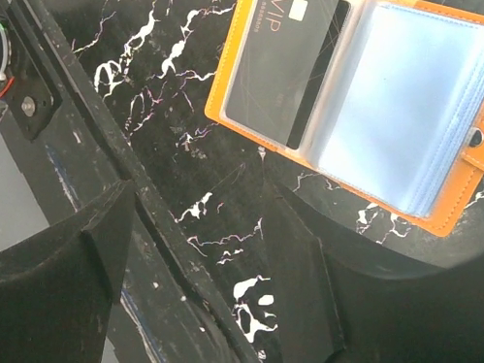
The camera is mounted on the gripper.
Q1. Is the fingertip distance to the black VIP card at (285,62) shorter than 30cm?
A1. Yes

